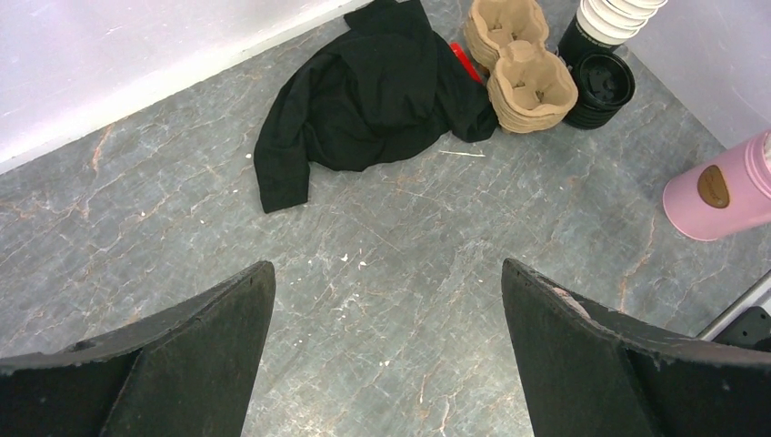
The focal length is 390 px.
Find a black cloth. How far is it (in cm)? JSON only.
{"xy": [384, 90], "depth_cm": 52.7}
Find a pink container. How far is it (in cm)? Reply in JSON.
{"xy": [718, 195], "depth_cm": 49.6}
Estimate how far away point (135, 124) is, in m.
0.563
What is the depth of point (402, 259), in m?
0.530
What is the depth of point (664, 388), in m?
0.061
